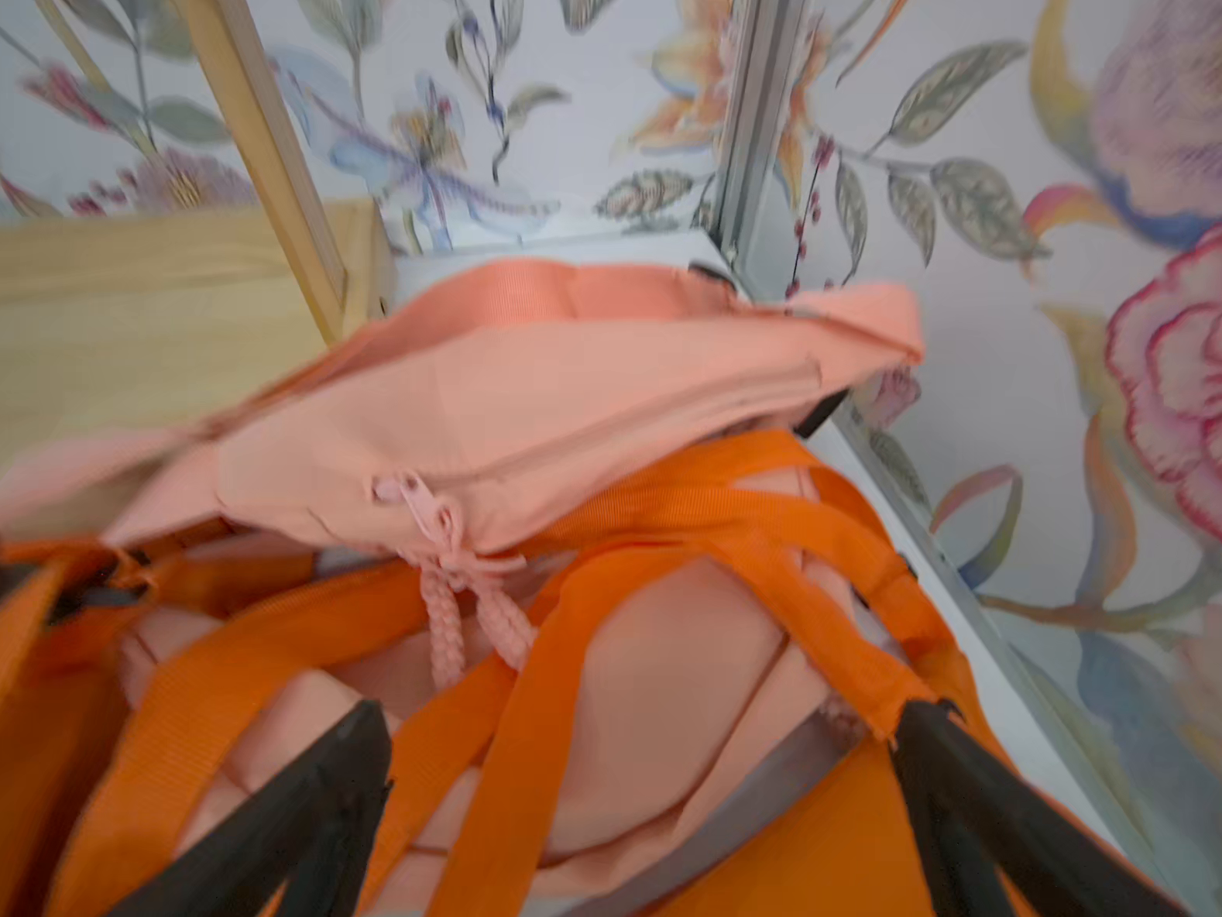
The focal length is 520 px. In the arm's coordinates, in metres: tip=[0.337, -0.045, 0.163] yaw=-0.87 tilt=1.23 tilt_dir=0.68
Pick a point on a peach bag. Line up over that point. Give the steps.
Peach bag: pixel (559, 413)
Where the gripper would land: (625, 829)
Offset right in the image ~ -0.036 m
Offset up in the image ~ 0.154 m
Image right, in the arm's axes = (cos(yaw), sin(yaw)) = (cos(-0.87), sin(-0.87)) = (0.645, -0.764)
Image up, in the arm's axes = (-sin(yaw), cos(yaw)) = (0.764, 0.645)
Move = offset right * image right + offset up * image up = -0.036 * (0.645, -0.764) + 0.154 * (0.764, 0.645) = (0.094, 0.127) m
New position = tip + move = (0.337, -0.045) + (0.094, 0.127) = (0.431, 0.082) m
Length of the move = sqrt(0.094**2 + 0.127**2) = 0.158 m
Already lined up (within 0.02 m)? 0.158 >= 0.02, so no
